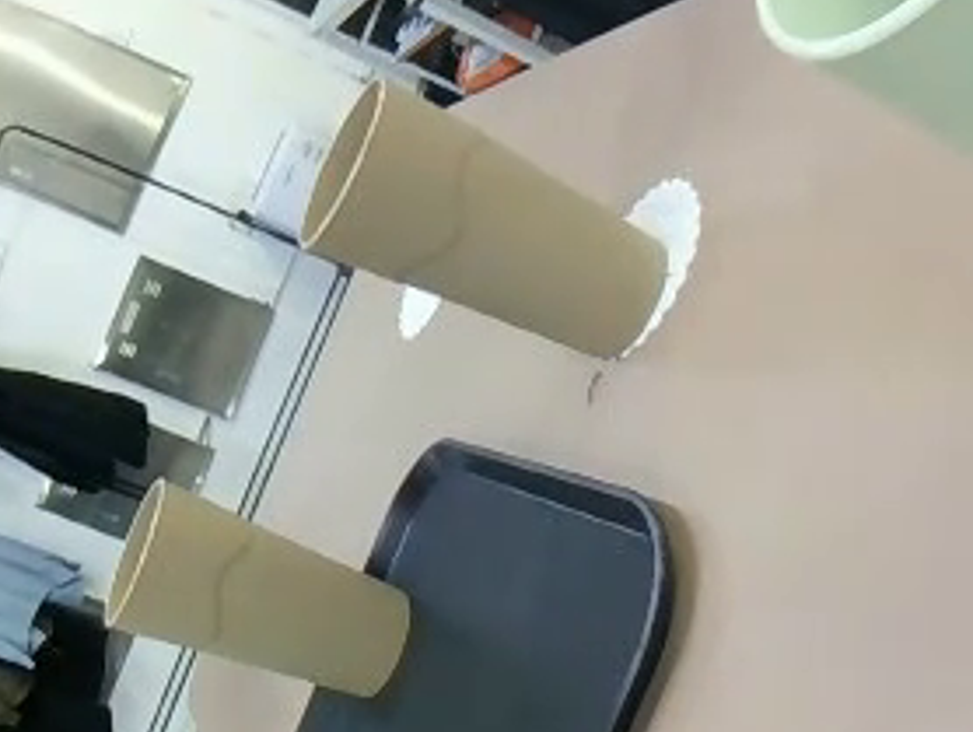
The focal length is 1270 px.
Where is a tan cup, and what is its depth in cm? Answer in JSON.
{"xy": [211, 579], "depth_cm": 66.2}
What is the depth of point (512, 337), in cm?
73.0
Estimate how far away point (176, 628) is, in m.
0.672
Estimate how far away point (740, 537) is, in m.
0.440
